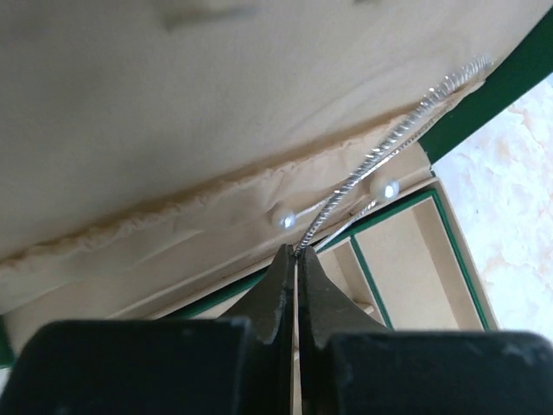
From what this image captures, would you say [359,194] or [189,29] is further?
[359,194]

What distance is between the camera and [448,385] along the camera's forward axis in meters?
0.029

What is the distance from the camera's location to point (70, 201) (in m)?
0.104

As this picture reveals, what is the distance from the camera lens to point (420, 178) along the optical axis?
218mm

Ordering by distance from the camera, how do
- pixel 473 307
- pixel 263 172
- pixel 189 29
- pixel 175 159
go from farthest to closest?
pixel 473 307 > pixel 263 172 > pixel 175 159 > pixel 189 29

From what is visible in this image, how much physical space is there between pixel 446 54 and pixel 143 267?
0.140 m

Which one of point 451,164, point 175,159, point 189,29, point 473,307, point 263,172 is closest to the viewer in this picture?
point 189,29

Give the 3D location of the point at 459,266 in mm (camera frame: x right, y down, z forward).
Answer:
(113, 37, 225)

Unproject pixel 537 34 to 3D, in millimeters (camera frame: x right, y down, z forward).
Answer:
(104, -69, 141)

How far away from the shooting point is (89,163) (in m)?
0.094

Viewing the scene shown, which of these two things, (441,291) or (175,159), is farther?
(441,291)

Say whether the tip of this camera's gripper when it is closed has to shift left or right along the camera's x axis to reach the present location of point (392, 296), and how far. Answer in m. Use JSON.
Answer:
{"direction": "right", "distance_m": 0.060}

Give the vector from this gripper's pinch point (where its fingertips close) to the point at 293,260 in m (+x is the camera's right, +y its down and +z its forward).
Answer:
(-0.003, -0.001, -0.023)

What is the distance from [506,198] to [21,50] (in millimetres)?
367

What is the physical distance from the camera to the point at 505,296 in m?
0.311

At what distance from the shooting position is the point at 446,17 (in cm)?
10.6

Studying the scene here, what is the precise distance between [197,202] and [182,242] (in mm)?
32

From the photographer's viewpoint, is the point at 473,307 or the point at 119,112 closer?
the point at 119,112

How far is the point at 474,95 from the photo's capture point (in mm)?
177

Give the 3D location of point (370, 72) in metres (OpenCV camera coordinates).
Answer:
(0.029, -0.042, 0.115)

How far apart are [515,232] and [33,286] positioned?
35.9 centimetres

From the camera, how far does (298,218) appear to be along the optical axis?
17.0cm

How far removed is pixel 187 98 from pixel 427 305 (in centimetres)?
19.7

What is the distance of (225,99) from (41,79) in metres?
0.040

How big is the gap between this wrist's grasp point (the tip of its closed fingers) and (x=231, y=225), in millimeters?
32

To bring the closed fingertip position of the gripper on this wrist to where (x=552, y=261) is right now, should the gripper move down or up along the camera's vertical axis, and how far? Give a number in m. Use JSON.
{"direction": "down", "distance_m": 0.032}

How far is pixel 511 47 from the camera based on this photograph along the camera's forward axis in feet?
0.476
